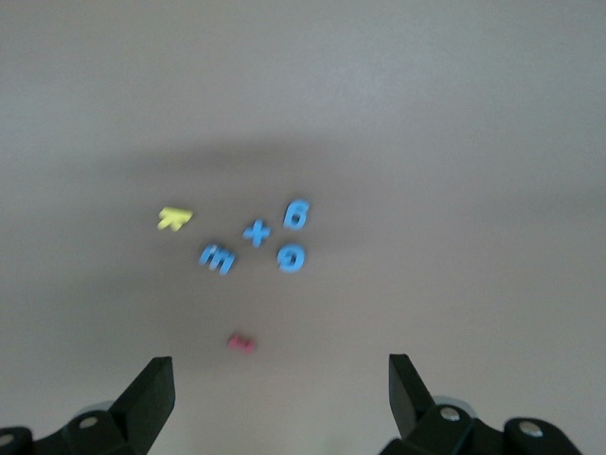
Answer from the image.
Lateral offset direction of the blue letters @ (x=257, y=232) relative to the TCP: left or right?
Left
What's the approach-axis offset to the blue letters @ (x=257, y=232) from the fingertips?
270mm
